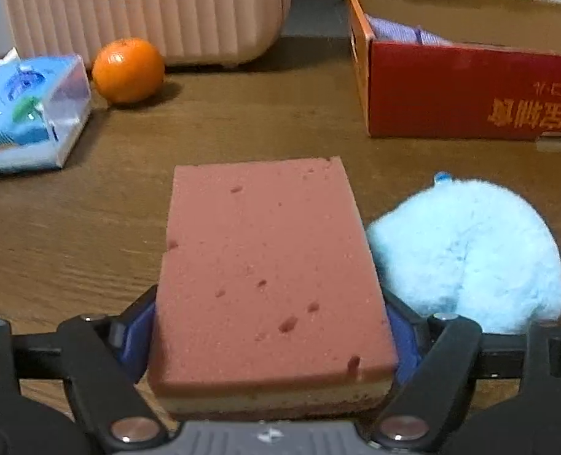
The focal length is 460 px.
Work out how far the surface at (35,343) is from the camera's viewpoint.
4 in
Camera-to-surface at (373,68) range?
11 in
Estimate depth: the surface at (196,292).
5 in
